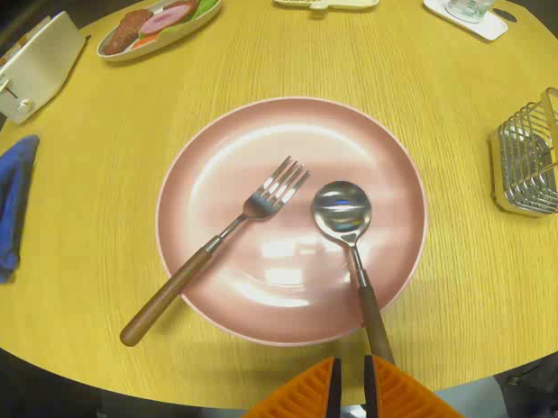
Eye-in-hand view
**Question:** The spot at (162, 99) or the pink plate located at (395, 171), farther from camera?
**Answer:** spot at (162, 99)

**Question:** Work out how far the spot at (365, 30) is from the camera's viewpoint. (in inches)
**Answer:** 11.8

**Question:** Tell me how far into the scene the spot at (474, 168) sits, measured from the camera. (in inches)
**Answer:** 9.3

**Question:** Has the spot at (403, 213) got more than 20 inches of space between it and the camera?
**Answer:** No.

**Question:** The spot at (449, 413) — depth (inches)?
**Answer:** 2.6

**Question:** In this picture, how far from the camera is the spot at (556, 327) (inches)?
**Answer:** 7.1

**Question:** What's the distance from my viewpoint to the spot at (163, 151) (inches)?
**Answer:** 10.4

